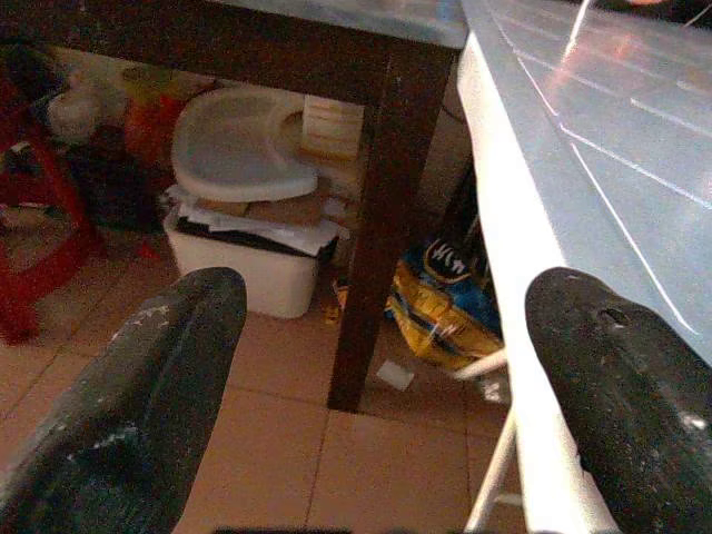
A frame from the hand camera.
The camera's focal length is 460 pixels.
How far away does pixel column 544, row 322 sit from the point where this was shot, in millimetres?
92 millimetres
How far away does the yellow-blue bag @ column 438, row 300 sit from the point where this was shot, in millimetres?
836 millimetres
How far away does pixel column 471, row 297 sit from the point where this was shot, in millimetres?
828 millimetres
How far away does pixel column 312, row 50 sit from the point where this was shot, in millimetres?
418 millimetres
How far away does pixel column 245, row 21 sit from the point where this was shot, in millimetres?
404 millimetres
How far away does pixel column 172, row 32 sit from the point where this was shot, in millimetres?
420 millimetres
